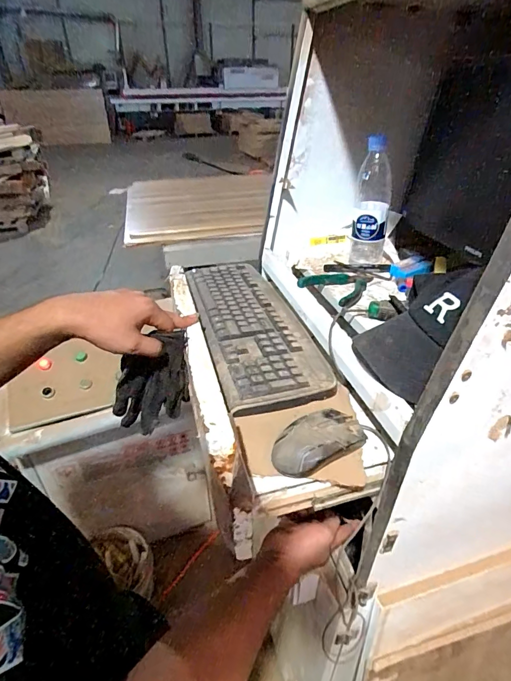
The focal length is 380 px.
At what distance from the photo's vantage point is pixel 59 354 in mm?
1023

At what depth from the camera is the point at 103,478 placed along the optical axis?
115.0 cm

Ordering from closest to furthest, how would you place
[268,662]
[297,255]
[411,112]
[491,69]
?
[491,69] < [411,112] < [297,255] < [268,662]

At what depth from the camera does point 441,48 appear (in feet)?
1.599

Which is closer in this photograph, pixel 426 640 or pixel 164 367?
pixel 164 367

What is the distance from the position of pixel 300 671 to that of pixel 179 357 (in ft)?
3.232

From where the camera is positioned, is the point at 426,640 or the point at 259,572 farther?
the point at 426,640

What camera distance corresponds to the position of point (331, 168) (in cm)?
72.1

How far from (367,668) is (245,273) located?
0.738 m

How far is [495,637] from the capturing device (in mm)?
689

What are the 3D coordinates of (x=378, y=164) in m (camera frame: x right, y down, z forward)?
(0.217, -0.311, 0.675)

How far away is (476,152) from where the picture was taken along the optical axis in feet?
2.064

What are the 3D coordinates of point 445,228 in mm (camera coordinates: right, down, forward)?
(381, -224, 767)

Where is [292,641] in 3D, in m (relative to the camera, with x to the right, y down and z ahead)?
(0.100, 0.809, 1.028)

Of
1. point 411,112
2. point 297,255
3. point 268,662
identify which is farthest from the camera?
point 268,662

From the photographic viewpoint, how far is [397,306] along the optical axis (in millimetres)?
550

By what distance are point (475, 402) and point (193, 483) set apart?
1108mm

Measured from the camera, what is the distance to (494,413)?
0.386 m

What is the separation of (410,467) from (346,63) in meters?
0.610

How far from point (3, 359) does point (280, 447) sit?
1.089ft

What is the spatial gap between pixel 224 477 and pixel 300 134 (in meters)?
0.632

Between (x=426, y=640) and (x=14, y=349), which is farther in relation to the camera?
(x=426, y=640)

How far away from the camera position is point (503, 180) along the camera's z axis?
2.118ft
